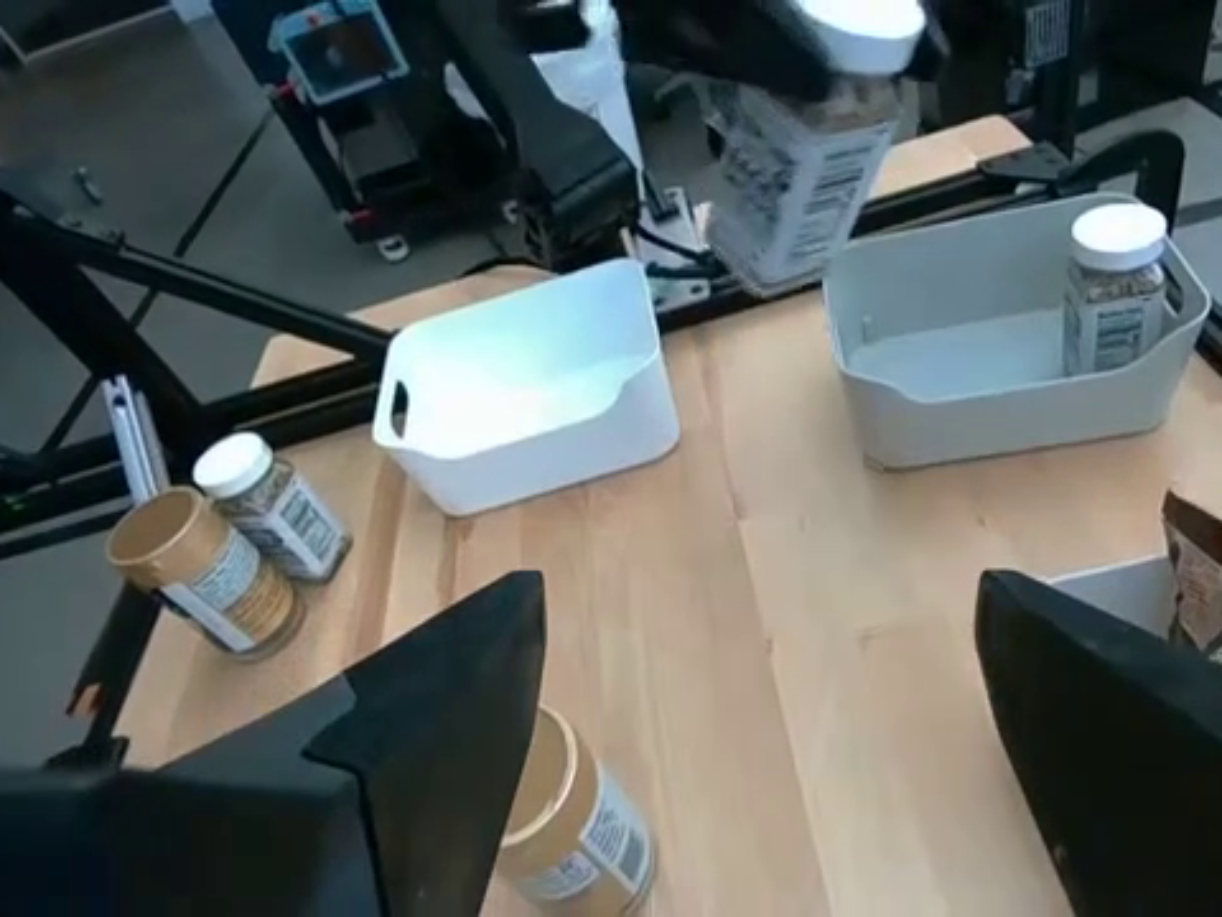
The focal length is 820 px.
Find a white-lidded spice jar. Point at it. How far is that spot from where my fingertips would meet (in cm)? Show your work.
Where the fingertips would meet: pixel (762, 603), depth ≈ 10.9 cm
White-lidded spice jar: pixel (253, 482), depth ≈ 50.4 cm
Forward = object depth - fingertip depth = 50.4 - 10.9 = 39.5 cm
Right of the fingertips ≈ -27.6 cm
Down from the fingertips ≈ -0.6 cm
Straight-line distance = √(forward² + right² + down²) = √(39.5² + (-27.6)² + (-0.6)²) = 48.2 cm
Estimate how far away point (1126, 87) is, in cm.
231.0
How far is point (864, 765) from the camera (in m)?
0.384
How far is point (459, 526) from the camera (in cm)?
56.9
